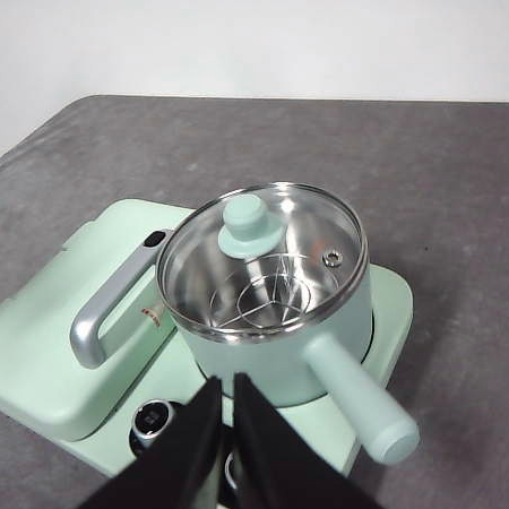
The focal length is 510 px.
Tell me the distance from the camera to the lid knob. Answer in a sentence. From where the picture was taken, the lid knob is about 35.3 cm away.
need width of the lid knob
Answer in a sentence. The physical width of the lid knob comes out to 4.3 cm.
